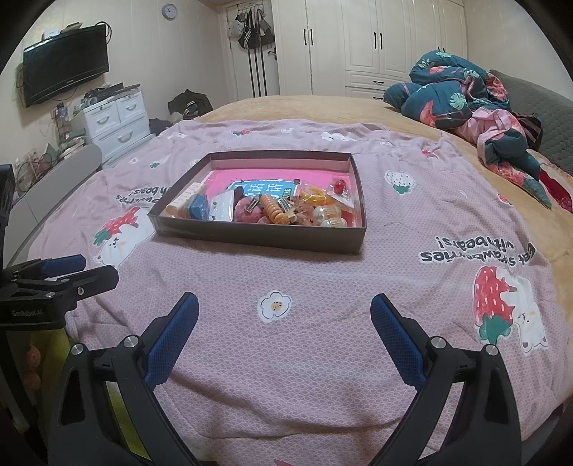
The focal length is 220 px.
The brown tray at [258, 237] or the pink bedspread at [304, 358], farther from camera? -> The brown tray
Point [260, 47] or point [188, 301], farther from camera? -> Point [260, 47]
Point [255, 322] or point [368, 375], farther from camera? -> Point [255, 322]
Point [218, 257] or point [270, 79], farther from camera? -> Point [270, 79]
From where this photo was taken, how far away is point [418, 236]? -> 0.26 m
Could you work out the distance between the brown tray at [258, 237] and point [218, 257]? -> 0.06 m
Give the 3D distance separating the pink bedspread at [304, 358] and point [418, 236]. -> 0.22 m
